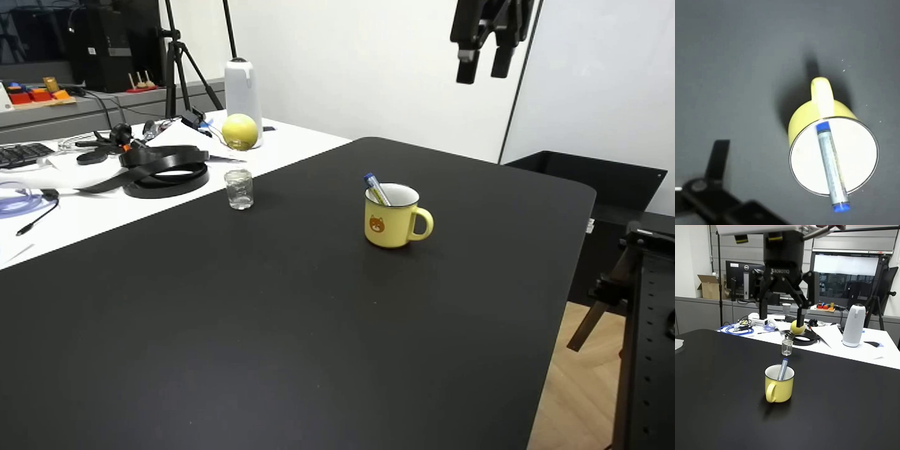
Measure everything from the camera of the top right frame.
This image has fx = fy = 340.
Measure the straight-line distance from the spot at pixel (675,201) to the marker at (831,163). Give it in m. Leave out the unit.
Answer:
0.286
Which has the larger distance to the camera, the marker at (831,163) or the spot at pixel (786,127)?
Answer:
spot at pixel (786,127)
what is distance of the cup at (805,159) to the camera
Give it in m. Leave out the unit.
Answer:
0.380
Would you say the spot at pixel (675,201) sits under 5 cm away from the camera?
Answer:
Nope.
